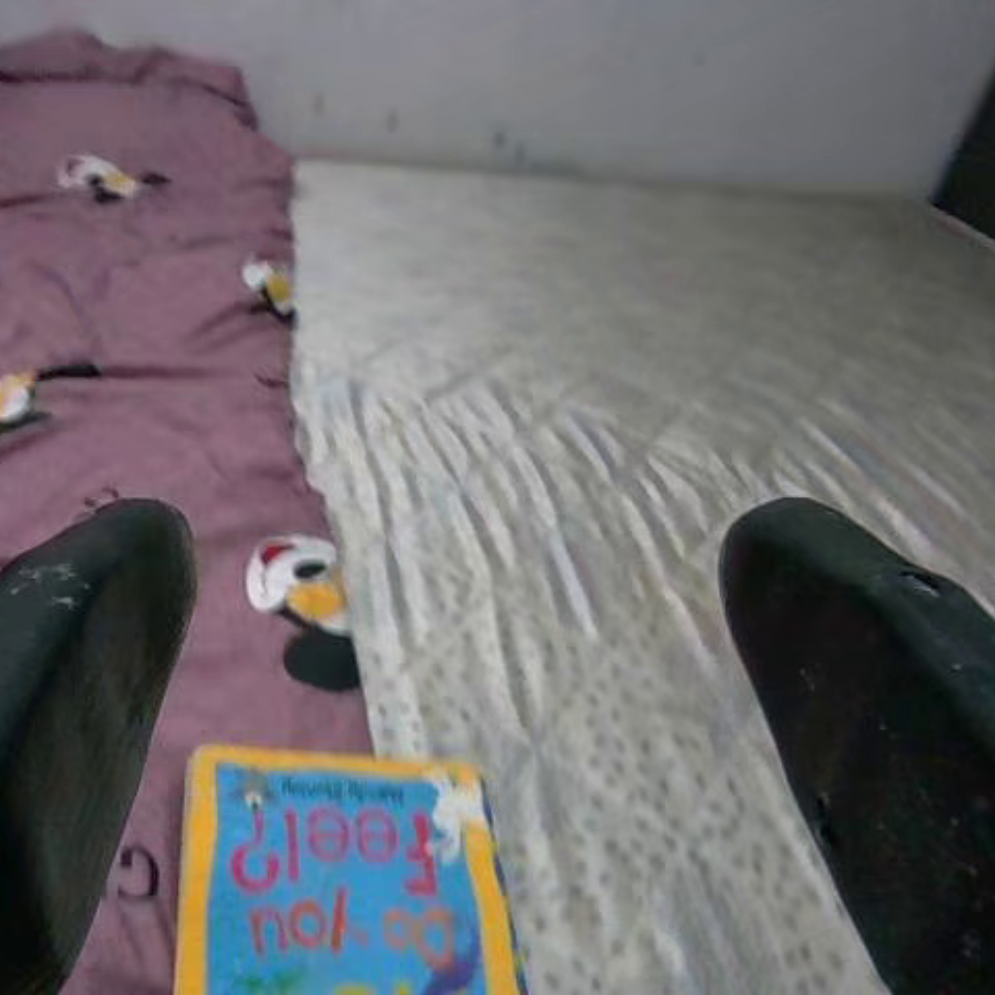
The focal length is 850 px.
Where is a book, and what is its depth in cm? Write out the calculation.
Position in the image: (336, 884)
Edge pixels: (181, 870), (496, 870)
Apparent size = 496 - 181 = 315 px
Physical size ≈ 15.8 cm
Depth = focal length × physical size / apparent size = 850 × 15.8 / 315 = 42.6 cm
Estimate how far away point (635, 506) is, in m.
0.71
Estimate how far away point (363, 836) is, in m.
0.43
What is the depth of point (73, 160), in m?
1.03
